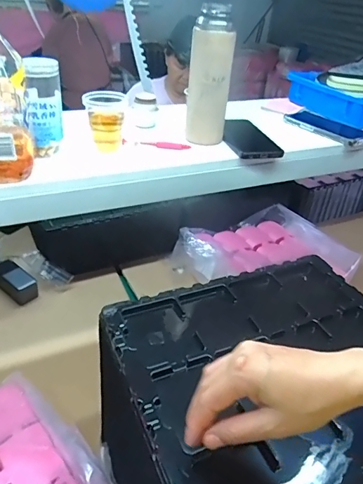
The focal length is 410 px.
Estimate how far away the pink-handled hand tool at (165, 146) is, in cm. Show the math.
Edges: (139, 143), (190, 148)
Physical size across the view ≈ 8.4 cm
Size in the image = √((190 - 139)² + (148 - 143)²) = 51 px
Depth = focal length · physical size / size in the image = 410 · 8.4 / 51 = 67.5 cm
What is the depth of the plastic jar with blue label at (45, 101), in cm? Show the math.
Edges: (38, 56), (44, 157)
Physical size across the view ≈ 14.7 cm
Size in the image = √((44 - 38)² + (157 - 56)²) = 101 px
Depth = focal length · physical size / size in the image = 410 · 14.7 / 101 = 59.7 cm
